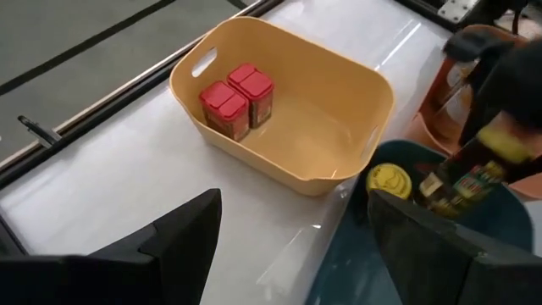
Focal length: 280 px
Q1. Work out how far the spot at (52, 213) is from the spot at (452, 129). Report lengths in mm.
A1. 628

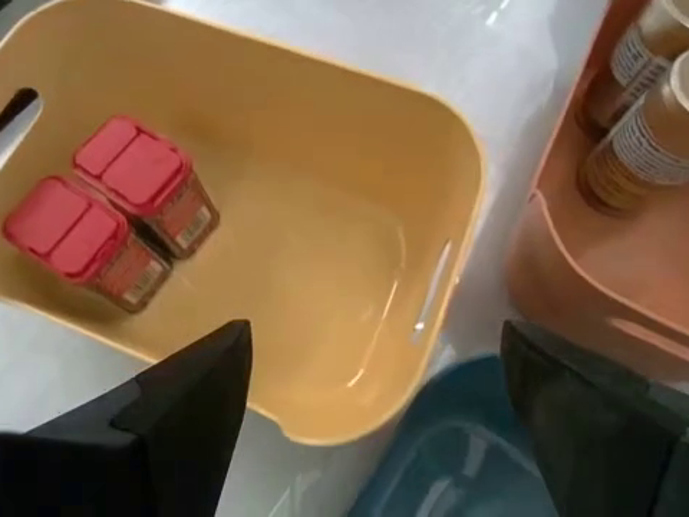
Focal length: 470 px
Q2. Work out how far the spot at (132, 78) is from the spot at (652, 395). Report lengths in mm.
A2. 342

